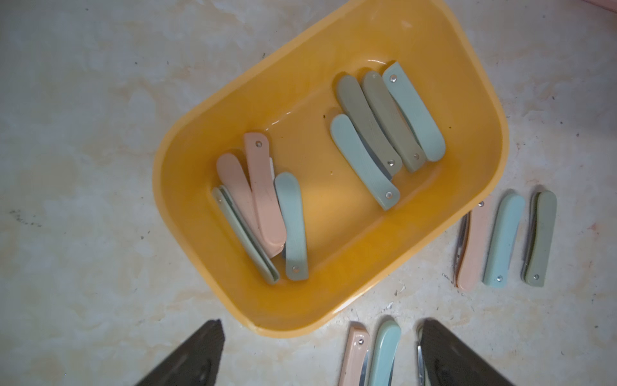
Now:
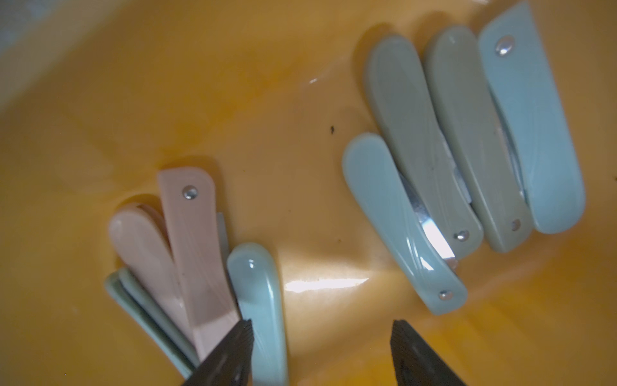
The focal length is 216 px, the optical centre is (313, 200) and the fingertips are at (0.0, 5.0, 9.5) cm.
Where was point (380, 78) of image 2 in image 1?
[343, 90]
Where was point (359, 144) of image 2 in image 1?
[337, 118]
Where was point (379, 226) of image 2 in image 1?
[350, 160]
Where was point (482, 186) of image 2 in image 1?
[396, 138]
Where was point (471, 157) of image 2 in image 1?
[388, 124]
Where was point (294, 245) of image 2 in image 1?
[308, 176]
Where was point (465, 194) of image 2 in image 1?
[389, 143]
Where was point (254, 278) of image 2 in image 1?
[288, 187]
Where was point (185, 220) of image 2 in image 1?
[255, 157]
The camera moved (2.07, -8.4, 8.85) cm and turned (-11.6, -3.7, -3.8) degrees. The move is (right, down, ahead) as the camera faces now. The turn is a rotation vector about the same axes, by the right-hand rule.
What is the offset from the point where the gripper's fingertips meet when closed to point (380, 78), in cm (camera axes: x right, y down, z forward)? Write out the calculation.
In image 1: (343, 90)
Lens distortion: small, but non-square pixels can throw off triangulation
Estimated depth ≈ 8.3 cm
Right of the camera ≈ 2.6 cm
Down from the camera ≈ -4.4 cm
From the fingertips = (right, down, depth) - fingertips = (2.6, -4.4, 8.3) - (0.0, 5.0, 9.5) = (2.6, -9.4, -1.2) cm
Between the fingers? no
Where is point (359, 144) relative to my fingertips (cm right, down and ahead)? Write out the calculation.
In image 1: (337, 118)
Lens distortion: small, but non-square pixels can throw off triangulation
Estimated depth ≈ 8.9 cm
Right of the camera = (x - centre x) · depth / focal length = (359 - 313) · 8.9 / 216 = 1.9 cm
Down from the camera = (y - centre y) · depth / focal length = (144 - 200) · 8.9 / 216 = -2.3 cm
From the fingertips = (right, down, depth) - fingertips = (1.9, -2.3, 8.9) - (0.0, 5.0, 9.5) = (1.9, -7.3, -0.6) cm
Between the fingers? no
